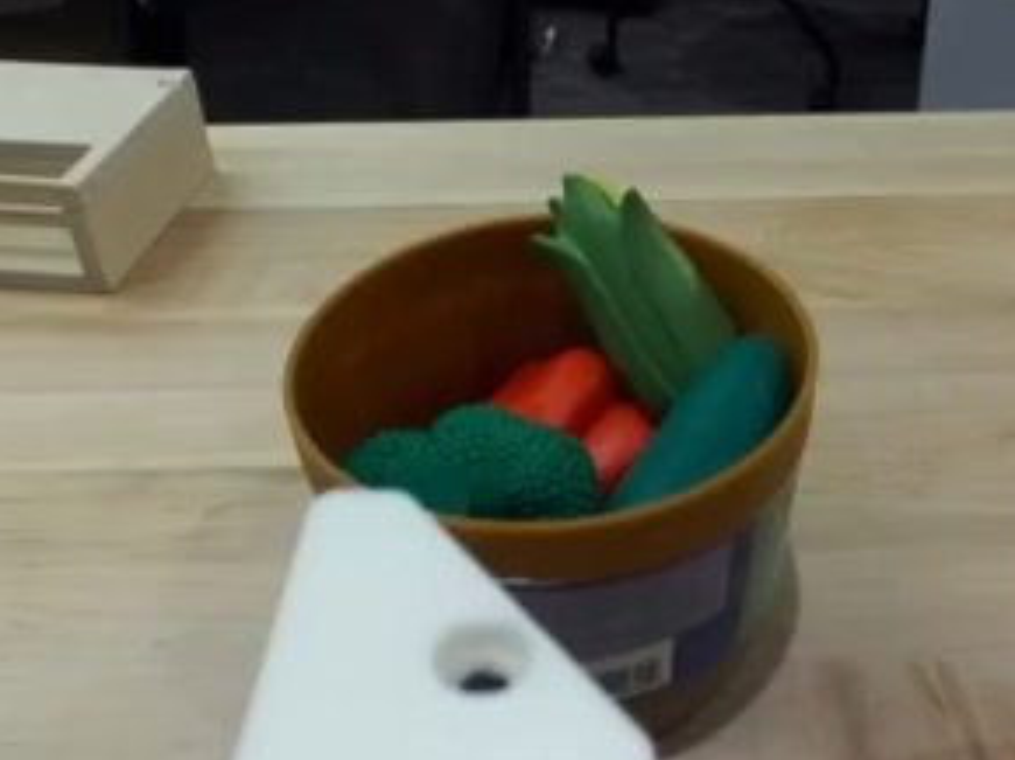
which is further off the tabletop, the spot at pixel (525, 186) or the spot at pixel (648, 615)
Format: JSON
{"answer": "spot at pixel (648, 615)"}
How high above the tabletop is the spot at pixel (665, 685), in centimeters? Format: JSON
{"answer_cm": 3}
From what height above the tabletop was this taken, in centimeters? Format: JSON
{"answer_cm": 30}
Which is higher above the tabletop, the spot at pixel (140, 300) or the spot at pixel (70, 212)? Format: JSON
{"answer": "spot at pixel (70, 212)"}
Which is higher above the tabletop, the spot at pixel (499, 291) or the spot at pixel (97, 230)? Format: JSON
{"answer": "spot at pixel (499, 291)"}
